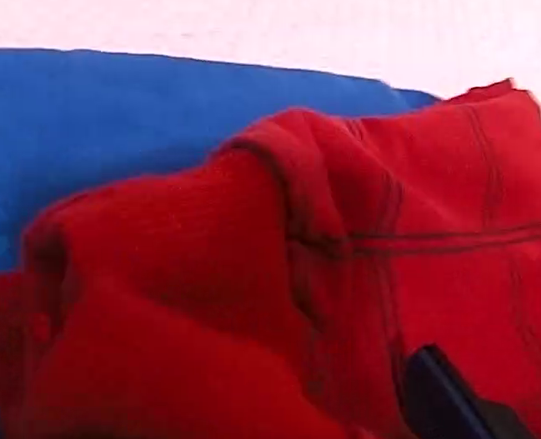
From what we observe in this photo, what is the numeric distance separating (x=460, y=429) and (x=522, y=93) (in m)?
0.14

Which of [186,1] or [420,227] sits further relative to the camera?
[186,1]

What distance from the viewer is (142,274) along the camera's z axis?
88mm

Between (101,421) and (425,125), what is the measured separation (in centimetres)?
11.9

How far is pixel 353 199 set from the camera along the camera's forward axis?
12.3 centimetres

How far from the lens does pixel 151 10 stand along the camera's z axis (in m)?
0.19

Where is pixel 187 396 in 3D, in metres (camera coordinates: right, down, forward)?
(-0.012, 0.027, 0.075)

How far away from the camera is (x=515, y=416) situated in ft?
0.28

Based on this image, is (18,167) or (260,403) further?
(18,167)

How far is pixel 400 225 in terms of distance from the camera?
0.13m

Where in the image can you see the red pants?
[278, 324]

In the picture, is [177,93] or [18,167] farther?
[177,93]

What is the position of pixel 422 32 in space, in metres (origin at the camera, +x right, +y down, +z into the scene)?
(0.077, -0.091, 0.234)

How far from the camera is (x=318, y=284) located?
0.375 feet

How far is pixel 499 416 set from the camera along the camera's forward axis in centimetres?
8.5

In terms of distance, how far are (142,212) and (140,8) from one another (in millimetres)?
129

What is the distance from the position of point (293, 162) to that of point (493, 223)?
7.7 centimetres

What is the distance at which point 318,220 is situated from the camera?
113 mm
